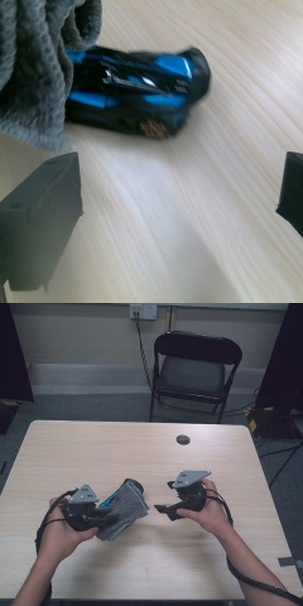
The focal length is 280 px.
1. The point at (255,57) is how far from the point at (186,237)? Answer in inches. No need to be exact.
7
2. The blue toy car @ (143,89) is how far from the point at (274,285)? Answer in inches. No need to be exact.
5
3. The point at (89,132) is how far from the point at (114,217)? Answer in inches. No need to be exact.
3
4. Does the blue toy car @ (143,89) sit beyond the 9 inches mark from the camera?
nope
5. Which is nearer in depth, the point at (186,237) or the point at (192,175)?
point at (186,237)
